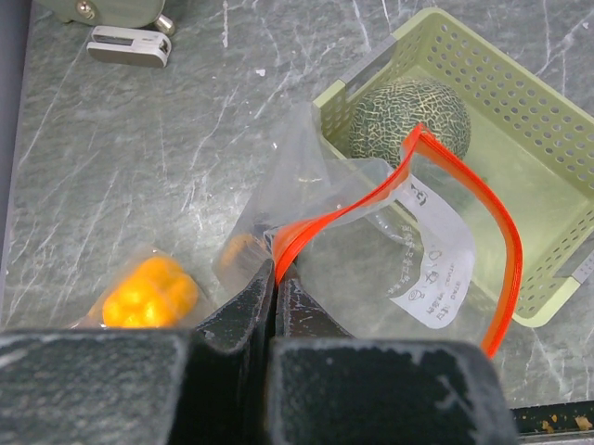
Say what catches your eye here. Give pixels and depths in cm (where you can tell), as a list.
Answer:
- clear zip-top bag [370, 269]
- grey-green netted melon [408, 112]: 32.3 cm
- pale green basket [537, 139]: 41.1 cm
- small white clip [130, 44]: 47.0 cm
- orange bumpy fruit [148, 293]: 31.9 cm

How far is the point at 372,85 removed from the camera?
16.53 inches

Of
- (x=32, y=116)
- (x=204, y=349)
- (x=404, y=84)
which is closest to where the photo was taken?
(x=204, y=349)

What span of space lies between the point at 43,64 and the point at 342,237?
1.560ft

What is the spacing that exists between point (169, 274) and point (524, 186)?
1.337ft

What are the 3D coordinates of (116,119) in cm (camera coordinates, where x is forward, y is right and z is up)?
(47.1, -23.5, 13.8)

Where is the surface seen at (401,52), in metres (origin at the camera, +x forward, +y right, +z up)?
(0.415, 0.121, 0.199)

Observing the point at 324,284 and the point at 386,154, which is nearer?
the point at 386,154

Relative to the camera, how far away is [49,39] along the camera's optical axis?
1.669 ft

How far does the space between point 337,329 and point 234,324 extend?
0.94 inches

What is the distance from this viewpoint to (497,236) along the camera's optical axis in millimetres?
407

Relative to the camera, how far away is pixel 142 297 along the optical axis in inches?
12.47

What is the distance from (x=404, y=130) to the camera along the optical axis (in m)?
0.326

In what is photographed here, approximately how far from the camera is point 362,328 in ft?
1.283

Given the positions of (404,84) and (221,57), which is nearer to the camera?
(404,84)

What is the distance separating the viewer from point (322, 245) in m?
0.417

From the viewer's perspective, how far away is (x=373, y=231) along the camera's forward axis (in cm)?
41.8

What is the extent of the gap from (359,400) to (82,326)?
1.502 ft
